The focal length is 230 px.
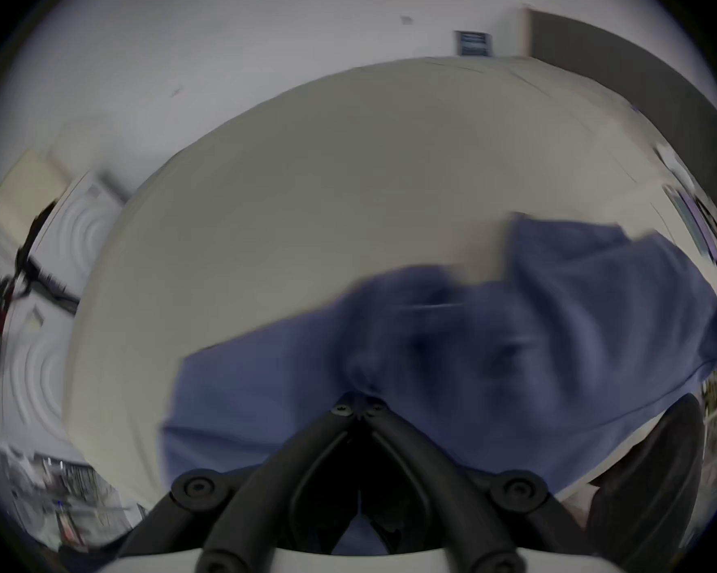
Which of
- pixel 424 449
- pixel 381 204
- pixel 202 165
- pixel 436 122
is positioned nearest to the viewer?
pixel 424 449

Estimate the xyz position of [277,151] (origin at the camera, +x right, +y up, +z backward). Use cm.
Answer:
(-12.0, 20.1, -29.4)

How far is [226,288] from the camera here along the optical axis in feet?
0.638

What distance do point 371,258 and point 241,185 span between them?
239 mm

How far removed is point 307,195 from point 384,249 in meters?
0.110

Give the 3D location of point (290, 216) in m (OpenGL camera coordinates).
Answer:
(-0.065, 0.068, -0.211)

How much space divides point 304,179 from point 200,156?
1.703ft

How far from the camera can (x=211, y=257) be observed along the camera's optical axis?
224 mm

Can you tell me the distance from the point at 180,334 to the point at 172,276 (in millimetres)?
98

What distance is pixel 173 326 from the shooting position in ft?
0.648

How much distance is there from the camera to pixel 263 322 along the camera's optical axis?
16.6 centimetres

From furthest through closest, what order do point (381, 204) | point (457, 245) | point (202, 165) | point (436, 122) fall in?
point (202, 165) > point (436, 122) > point (381, 204) > point (457, 245)

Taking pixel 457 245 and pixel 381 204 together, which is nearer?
pixel 457 245

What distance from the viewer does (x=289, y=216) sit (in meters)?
0.212

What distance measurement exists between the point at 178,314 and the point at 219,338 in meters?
0.085

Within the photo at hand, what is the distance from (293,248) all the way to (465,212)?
0.144 m

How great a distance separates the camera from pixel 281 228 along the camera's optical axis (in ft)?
0.679

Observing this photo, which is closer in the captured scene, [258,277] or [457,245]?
[457,245]

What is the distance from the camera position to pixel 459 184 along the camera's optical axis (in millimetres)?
175

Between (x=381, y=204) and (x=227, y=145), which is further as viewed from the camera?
(x=227, y=145)

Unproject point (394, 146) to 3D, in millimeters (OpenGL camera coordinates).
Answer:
(39, 153, -221)

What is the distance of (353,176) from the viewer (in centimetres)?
21.3

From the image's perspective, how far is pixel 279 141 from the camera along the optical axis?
315 mm
